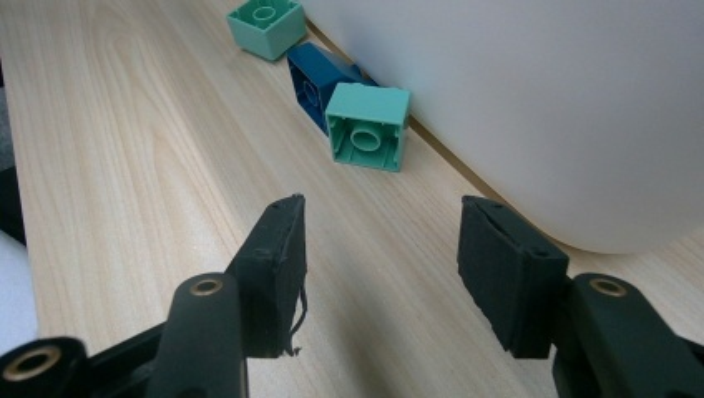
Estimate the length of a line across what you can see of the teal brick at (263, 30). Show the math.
Real size ≈ 4.2 cm
Opposite edges: (231, 30), (304, 30)
Size in pixels = 304 − 231 = 73 px
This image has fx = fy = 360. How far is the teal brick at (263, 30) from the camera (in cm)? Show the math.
Distance = focal length × real size ÷ size in pixels = 360 × 4.2 ÷ 73 = 20.7 cm
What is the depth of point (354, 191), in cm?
16.1
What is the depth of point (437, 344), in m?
0.12
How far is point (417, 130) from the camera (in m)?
0.18
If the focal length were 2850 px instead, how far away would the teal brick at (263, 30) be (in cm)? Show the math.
Distance = focal length × real size ÷ size in pixels = 2850 × 4.2 ÷ 73 = 164.0 cm
